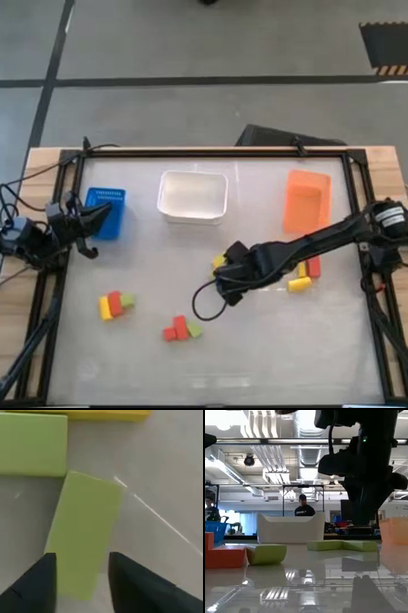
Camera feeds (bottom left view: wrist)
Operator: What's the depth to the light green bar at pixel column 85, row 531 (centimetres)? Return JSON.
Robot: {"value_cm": 13.1}
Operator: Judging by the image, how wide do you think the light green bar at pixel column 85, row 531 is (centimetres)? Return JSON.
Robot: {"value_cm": 2.8}
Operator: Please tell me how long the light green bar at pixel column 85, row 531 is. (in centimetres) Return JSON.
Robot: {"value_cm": 5.7}
